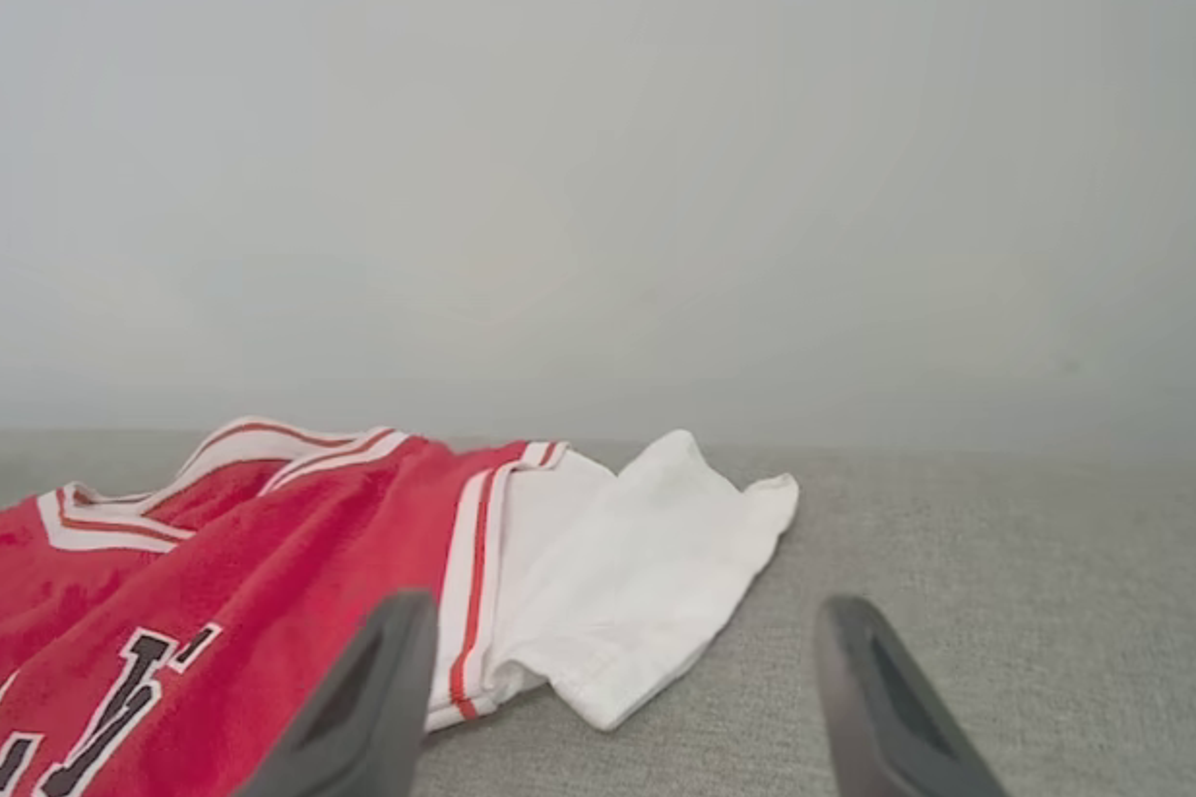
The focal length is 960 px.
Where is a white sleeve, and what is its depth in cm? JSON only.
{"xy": [644, 545], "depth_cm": 28.9}
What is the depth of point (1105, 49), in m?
0.391
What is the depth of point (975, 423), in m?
0.496
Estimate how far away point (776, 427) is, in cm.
52.5
